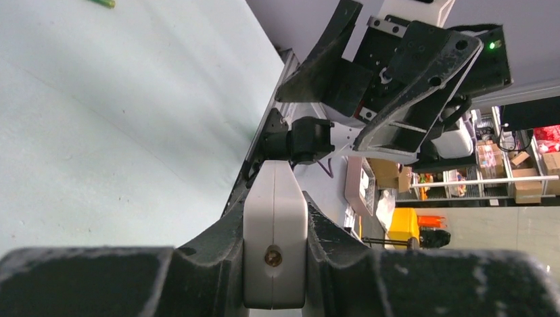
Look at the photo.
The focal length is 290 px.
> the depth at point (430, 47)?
About 0.24 m
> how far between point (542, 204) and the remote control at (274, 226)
About 4.62 m
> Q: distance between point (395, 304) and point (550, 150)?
About 4.49 m
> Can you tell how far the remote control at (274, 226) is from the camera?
About 0.09 m
